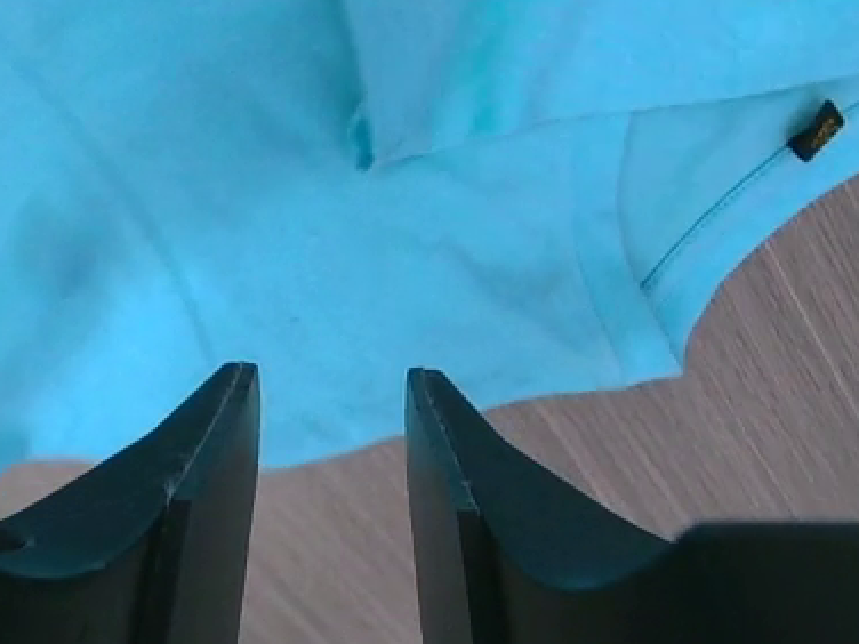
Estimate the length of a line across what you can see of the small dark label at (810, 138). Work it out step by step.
True size: about 1.8 cm
Edges: (796, 154), (838, 109)
Size in the image = sqrt((838 - 796)^2 + (154 - 109)^2) = 62 px
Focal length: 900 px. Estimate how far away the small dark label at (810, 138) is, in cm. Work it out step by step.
Distance = focal length * true size / size in the image = 900 * 1.8 / 62 = 26.1 cm
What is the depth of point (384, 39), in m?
0.244
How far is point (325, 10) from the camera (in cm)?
23.8
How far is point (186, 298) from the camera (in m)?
0.253
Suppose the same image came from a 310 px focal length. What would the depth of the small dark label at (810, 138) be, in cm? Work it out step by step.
Distance = focal length * true size / size in the image = 310 * 1.8 / 62 = 9.0 cm
